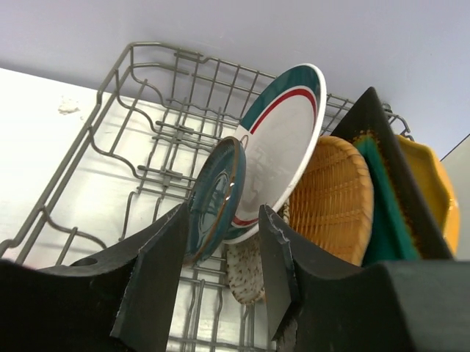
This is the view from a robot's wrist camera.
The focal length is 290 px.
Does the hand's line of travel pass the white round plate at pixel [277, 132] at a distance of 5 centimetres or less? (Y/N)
N.
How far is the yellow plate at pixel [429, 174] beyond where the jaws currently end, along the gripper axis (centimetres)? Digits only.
7.1
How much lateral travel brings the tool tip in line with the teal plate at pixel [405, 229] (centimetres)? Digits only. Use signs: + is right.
11.5
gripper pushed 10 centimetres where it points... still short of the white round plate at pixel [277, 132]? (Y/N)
Y.
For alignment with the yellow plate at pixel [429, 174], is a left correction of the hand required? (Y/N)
N.
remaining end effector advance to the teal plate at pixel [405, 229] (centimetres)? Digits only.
0.9
